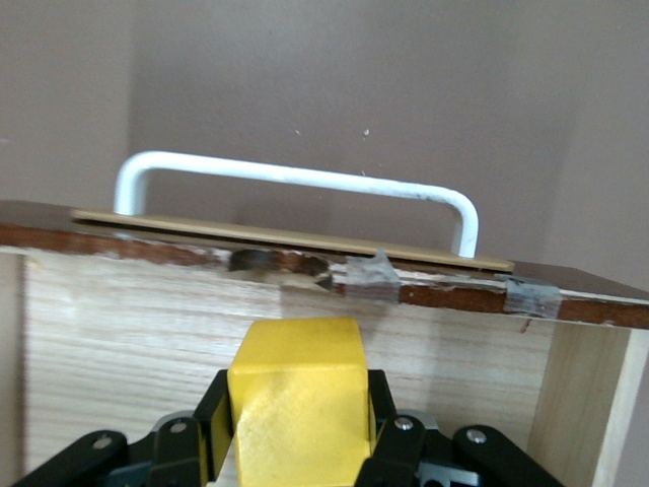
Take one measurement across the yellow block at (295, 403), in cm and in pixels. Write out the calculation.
Actual size: about 4.7 cm
Edges: (231, 411), (369, 396)
Size in pixels = sqrt((369 - 231)^2 + (411 - 396)^2) = 139 px
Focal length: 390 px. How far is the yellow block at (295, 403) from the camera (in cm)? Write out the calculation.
Distance = focal length * actual size / size in pixels = 390 * 4.7 / 139 = 13.2 cm
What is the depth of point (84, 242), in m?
0.143
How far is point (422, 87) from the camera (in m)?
0.303
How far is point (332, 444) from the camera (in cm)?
13.3
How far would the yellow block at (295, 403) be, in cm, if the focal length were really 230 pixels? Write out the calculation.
Distance = focal length * actual size / size in pixels = 230 * 4.7 / 139 = 7.8 cm
